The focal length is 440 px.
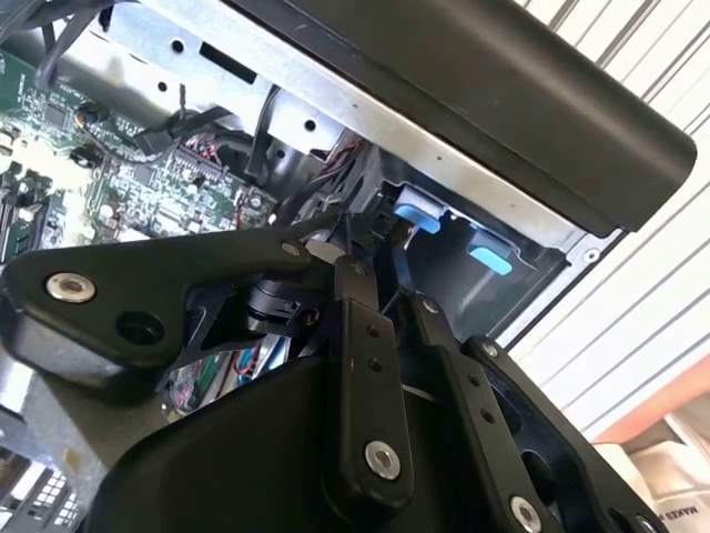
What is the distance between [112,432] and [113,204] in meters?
0.28

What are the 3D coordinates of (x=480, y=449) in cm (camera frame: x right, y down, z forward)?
(2.1, 3.1, 7.3)

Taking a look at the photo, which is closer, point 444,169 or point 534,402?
point 534,402

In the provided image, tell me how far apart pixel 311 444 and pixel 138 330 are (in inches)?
1.29

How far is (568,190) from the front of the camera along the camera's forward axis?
0.13 m

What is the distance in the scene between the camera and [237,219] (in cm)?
30.0

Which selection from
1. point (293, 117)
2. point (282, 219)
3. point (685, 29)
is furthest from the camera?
point (685, 29)

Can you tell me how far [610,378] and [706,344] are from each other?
8.2 centimetres

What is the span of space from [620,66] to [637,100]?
18.2 cm

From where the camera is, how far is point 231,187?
289 mm

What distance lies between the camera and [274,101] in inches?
7.30

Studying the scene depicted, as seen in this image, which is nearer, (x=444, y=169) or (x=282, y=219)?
(x=444, y=169)

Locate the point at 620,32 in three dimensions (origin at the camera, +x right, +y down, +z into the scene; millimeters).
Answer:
(158, -138, 258)

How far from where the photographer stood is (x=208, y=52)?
178 mm

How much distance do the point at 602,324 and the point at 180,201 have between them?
348 millimetres

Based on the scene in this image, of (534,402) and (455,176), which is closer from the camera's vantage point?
(534,402)

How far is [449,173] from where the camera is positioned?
5.06 inches

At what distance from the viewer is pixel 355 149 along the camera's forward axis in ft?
0.66

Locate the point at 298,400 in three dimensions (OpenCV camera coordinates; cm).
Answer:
(-0.9, 2.3, 7.6)

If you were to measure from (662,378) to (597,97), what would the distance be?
0.39 metres

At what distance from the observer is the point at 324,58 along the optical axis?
0.11 m

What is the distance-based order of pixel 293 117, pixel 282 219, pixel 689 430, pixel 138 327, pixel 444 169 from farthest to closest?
pixel 689 430, pixel 282 219, pixel 293 117, pixel 444 169, pixel 138 327

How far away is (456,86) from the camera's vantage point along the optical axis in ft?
0.38
